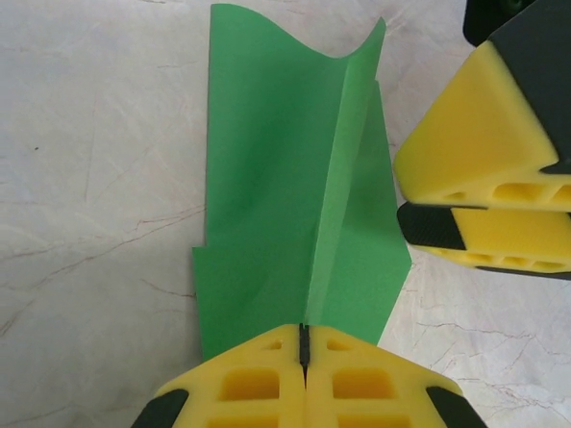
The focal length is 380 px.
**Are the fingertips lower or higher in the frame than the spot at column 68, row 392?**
higher

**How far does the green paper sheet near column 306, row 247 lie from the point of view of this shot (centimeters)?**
13.7 cm

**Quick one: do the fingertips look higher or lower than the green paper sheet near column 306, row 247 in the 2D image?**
lower

